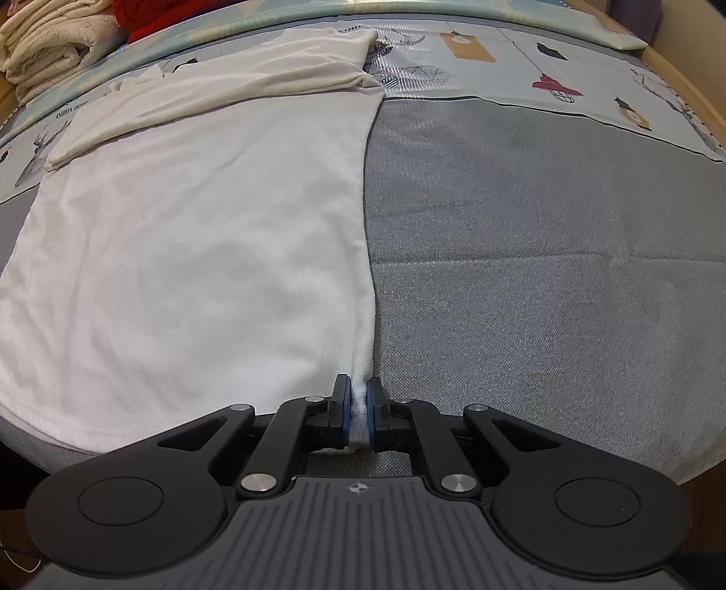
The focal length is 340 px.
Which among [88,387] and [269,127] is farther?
[269,127]

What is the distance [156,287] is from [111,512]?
203mm

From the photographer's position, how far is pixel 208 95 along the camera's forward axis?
0.311 metres

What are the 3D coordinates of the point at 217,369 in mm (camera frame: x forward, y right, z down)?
(182, -82, 37)

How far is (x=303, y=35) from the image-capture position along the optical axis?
0.387 metres

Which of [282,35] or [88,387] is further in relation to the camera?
[282,35]

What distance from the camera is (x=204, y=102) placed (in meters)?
0.304

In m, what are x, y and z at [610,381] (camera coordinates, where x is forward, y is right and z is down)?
(0.165, 0.155, 0.047)

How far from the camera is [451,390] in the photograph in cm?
17.2

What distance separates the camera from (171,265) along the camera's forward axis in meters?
0.217

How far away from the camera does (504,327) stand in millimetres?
187

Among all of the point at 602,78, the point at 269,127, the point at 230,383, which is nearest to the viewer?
the point at 230,383

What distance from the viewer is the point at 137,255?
0.224m

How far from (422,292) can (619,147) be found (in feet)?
1.027

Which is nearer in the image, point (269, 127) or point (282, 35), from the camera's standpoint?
point (269, 127)

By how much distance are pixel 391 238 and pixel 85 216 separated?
1.003ft

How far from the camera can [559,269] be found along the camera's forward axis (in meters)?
0.203

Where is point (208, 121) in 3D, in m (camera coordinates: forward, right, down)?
(0.297, -0.161, -0.195)

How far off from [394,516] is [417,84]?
38.7cm

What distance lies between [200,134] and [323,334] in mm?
258

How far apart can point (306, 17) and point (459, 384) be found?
65.9 cm

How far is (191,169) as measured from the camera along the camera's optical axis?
26.3cm

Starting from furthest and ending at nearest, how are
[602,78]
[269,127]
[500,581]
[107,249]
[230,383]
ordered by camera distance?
[602,78] > [269,127] > [107,249] > [230,383] > [500,581]
